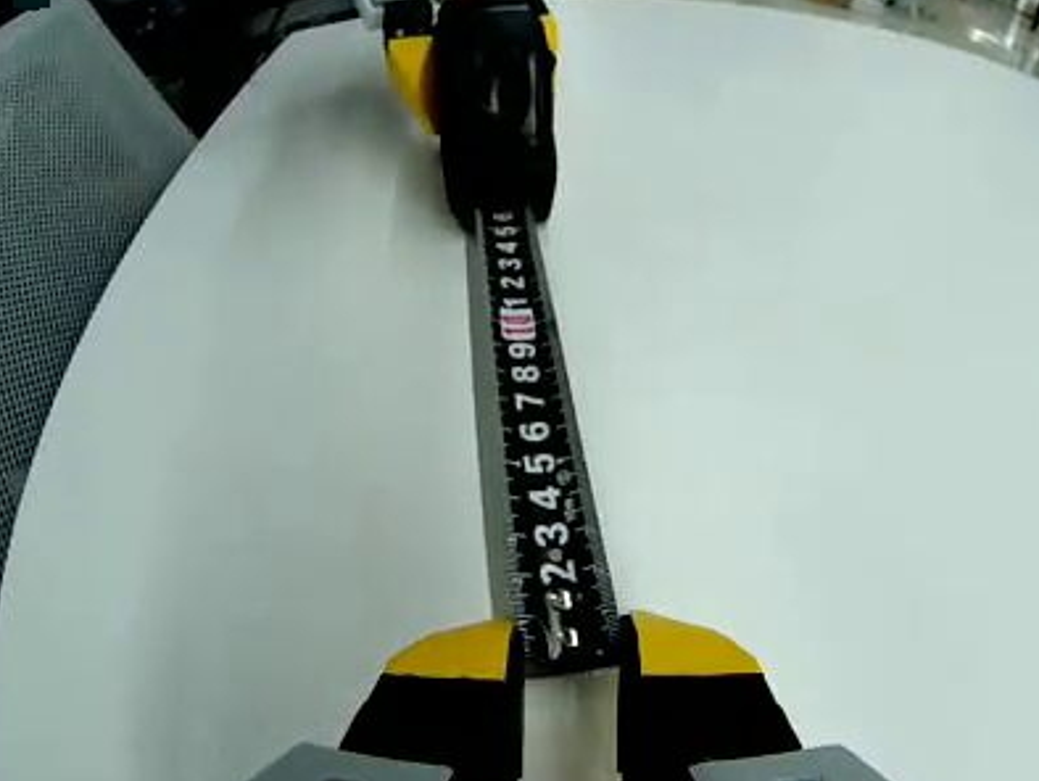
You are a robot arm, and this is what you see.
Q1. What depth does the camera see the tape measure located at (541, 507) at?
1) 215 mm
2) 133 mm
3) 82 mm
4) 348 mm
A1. 2

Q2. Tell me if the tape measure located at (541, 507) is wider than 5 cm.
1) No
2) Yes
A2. 1

